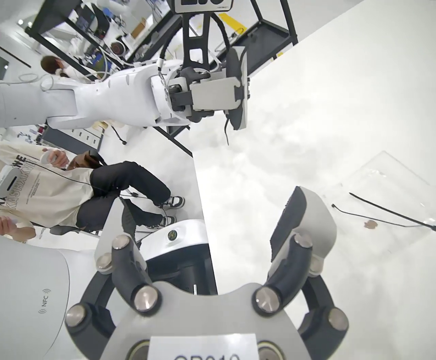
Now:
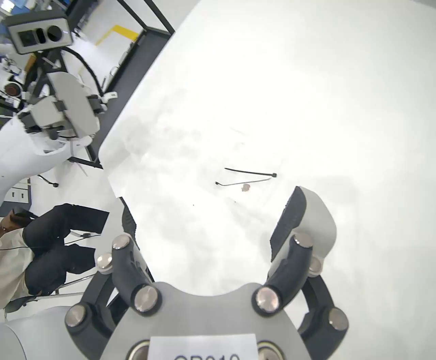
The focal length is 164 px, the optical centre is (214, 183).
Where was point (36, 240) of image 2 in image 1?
[99, 183]
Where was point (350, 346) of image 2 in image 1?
out of view
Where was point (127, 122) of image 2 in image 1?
hidden
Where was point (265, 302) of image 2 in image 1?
on the gripper
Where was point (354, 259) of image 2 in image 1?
out of view
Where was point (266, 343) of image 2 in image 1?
on the gripper
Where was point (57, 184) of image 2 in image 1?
[125, 143]
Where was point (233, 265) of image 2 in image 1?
hidden
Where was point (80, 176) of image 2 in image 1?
[147, 142]
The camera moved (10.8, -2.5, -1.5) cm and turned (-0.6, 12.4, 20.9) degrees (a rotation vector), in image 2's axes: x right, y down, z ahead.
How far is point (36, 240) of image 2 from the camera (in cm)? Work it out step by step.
Same point in image 1: (99, 183)
Lens distortion: too large to triangulate
Depth ≈ 75.2 cm
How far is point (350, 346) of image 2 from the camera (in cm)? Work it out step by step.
Same point in image 1: out of view, so can't triangulate
Depth ≈ 15.8 cm
